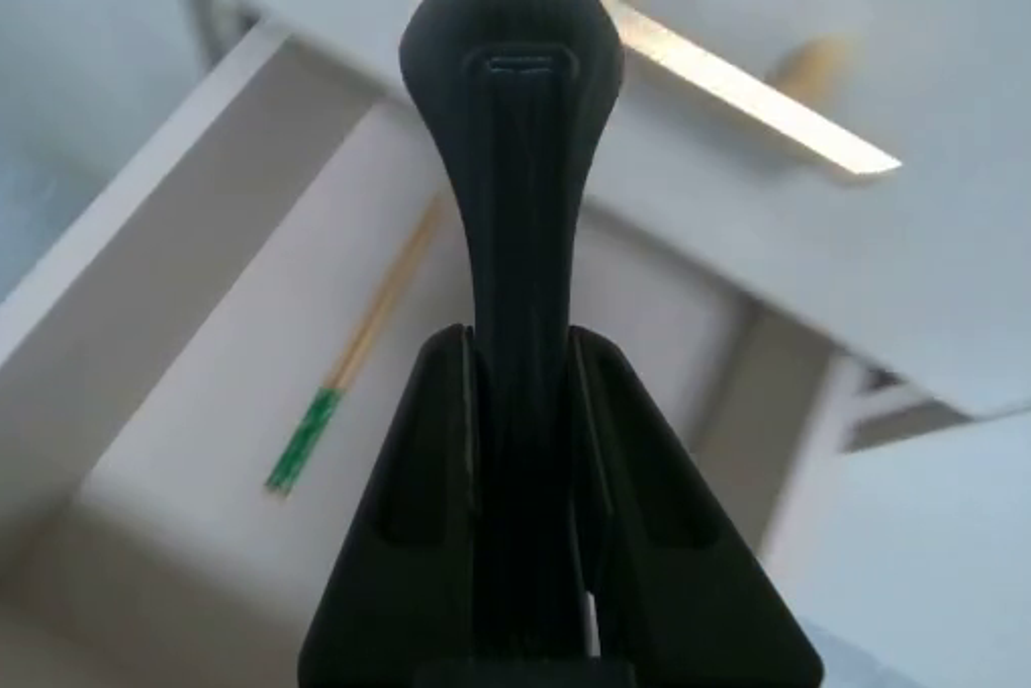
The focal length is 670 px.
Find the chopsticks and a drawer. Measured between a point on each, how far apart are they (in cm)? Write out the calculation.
Chopsticks: at (340, 375), depth ~ 44.3 cm
Drawer: at (67, 347), depth ~ 30.8 cm
Difference in the image plane ~ 10.3 cm
Depth difference = 44.3 - 30.8 = 13.5 cm
Straight-line distance = sqrt(difference in the image plane**2 + depth difference**2) = sqrt(10.3**2 + 13.5**2) = 17.0 cm
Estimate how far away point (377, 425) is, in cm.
43.9
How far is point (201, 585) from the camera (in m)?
0.396
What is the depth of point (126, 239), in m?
0.307
